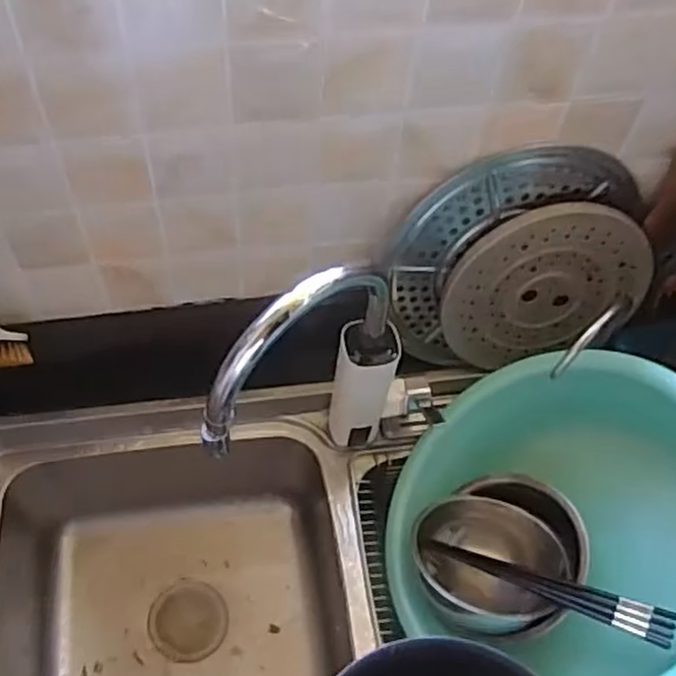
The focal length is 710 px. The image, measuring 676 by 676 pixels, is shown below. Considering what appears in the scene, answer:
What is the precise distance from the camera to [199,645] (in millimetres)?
891

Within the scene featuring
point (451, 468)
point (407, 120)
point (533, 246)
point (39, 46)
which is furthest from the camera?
point (451, 468)

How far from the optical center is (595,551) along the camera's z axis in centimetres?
79.7

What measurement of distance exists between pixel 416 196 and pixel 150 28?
0.294m

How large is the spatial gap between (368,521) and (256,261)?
331 millimetres

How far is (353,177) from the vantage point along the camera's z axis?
0.707 meters

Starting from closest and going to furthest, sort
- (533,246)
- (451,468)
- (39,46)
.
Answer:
1. (39,46)
2. (533,246)
3. (451,468)

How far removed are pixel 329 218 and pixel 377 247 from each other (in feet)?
0.209

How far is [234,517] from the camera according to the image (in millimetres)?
986

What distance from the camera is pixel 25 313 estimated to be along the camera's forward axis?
73.1cm

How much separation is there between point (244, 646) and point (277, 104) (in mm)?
672

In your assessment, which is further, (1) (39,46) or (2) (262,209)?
(2) (262,209)

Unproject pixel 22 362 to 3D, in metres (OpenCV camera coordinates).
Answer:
(-0.349, 0.031, 0.752)

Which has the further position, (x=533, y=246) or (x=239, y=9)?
(x=533, y=246)

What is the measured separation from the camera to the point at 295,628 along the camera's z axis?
911mm

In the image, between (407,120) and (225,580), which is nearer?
(407,120)

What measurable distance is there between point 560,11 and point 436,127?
0.409 feet

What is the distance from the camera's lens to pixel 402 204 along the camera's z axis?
736mm

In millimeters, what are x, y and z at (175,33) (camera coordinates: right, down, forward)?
(-125, -219, 555)

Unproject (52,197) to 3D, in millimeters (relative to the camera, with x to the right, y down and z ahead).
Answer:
(-265, -123, 653)

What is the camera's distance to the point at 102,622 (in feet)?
2.920

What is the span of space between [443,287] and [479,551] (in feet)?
0.986

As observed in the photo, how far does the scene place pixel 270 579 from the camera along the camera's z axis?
37.32 inches
